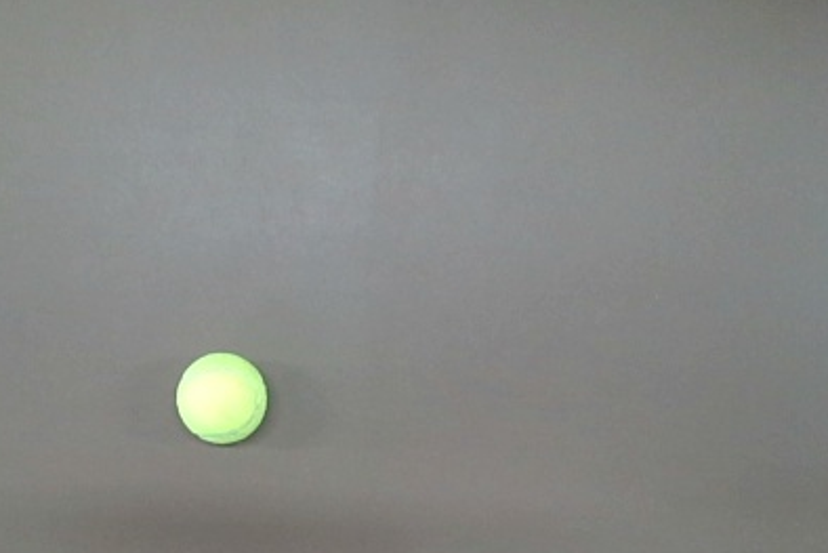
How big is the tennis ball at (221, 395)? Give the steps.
Real size ≈ 6.5 cm
Endpoints: (221, 354), (221, 444)
Apparent size = 444 - 354 = 90 px
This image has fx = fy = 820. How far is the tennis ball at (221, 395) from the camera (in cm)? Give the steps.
Distance = focal length × real size / apparent size = 820 × 6.5 / 90 = 59.2 cm
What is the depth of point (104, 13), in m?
0.59
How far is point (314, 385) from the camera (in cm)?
62.6
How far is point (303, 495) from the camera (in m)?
0.64
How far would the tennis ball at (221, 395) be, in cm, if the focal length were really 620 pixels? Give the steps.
Distance = focal length × real size / apparent size = 620 × 6.5 / 90 = 44.8 cm
